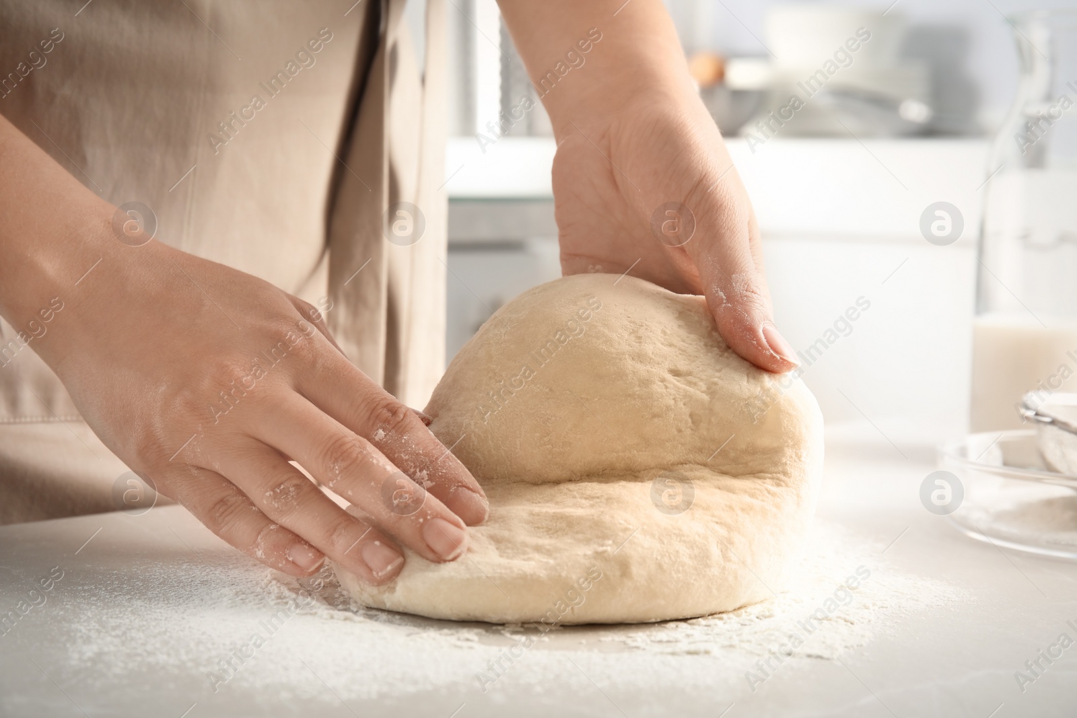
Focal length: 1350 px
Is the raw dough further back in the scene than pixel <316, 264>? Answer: No
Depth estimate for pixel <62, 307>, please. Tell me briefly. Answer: 0.490 m.
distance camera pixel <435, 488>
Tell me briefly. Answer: 0.478 m or so.
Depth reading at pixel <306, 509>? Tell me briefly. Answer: Maybe 0.467 m.
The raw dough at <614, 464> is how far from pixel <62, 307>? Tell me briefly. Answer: Approximately 0.211 m.
